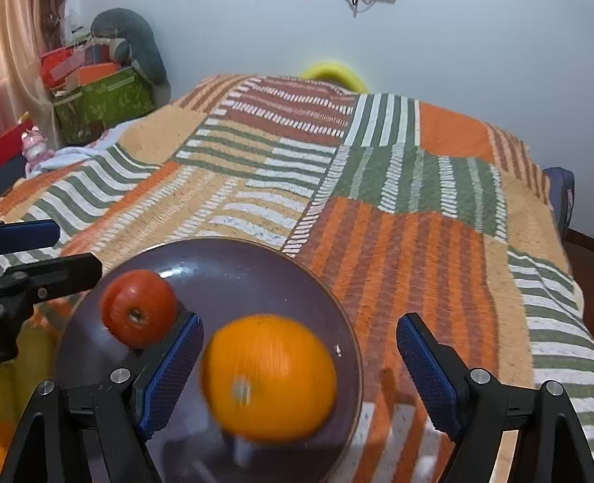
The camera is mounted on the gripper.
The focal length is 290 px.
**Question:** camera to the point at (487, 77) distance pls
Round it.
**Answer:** 70 centimetres

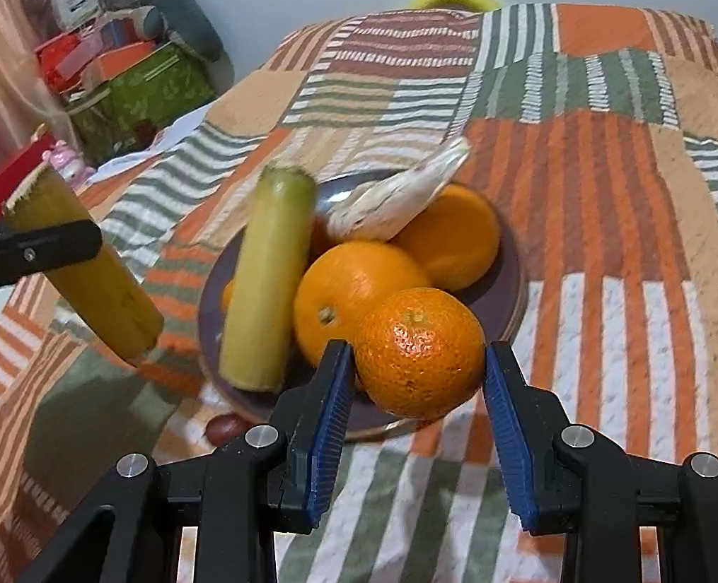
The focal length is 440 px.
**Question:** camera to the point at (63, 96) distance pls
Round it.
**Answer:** 111 centimetres

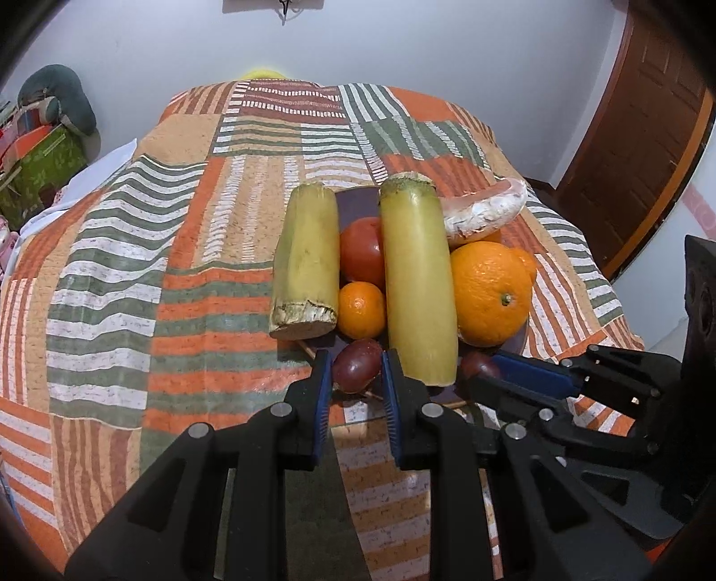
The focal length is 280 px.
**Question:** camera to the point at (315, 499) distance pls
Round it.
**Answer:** 11 centimetres

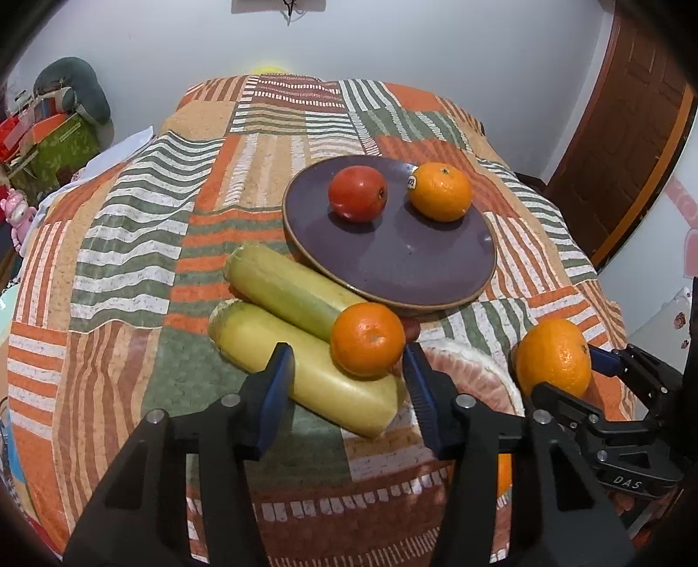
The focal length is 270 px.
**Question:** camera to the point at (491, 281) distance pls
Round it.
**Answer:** 23 centimetres

